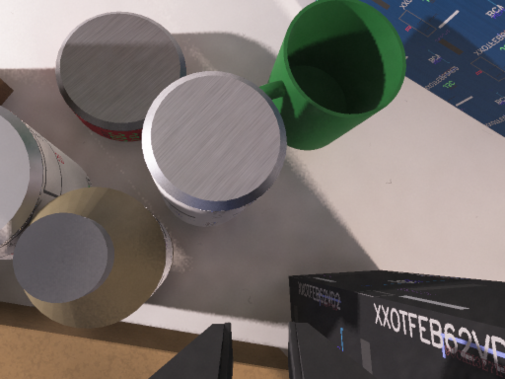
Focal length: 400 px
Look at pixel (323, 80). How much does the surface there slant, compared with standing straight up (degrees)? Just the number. 90
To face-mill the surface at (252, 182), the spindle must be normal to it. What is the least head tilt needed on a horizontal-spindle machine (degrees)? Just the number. 89
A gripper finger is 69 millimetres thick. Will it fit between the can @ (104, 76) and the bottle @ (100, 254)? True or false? False
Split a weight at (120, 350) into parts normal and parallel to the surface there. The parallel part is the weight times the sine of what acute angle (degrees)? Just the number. 2
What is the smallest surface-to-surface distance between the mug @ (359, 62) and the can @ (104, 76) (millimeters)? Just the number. 37
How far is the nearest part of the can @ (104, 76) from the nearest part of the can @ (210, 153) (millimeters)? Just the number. 16
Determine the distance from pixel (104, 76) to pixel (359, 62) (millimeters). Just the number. 175
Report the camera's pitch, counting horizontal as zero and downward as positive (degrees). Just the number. 78
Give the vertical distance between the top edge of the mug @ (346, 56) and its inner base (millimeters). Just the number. 81
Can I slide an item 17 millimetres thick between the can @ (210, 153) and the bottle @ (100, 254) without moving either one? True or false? False
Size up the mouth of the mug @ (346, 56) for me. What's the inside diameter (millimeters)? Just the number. 71
